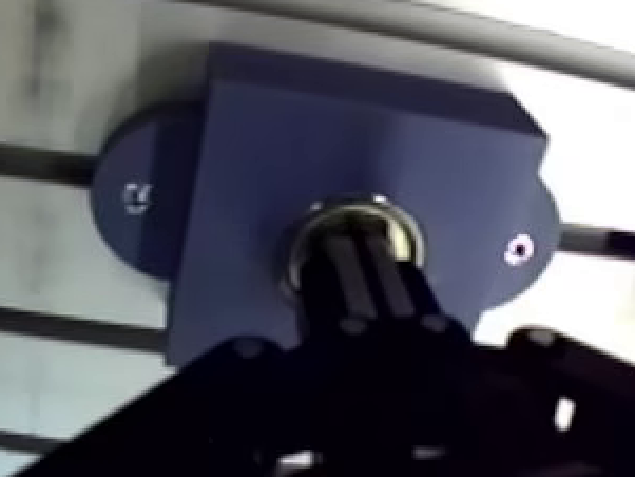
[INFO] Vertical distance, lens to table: 17 centimeters
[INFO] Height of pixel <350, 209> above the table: 3 centimeters
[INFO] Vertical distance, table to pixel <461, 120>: 2 centimeters
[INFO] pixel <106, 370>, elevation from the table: 0 centimeters
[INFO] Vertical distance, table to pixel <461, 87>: 0 centimeters
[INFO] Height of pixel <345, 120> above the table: 2 centimeters
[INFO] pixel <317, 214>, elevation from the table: 3 centimeters
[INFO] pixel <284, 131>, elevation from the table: 2 centimeters
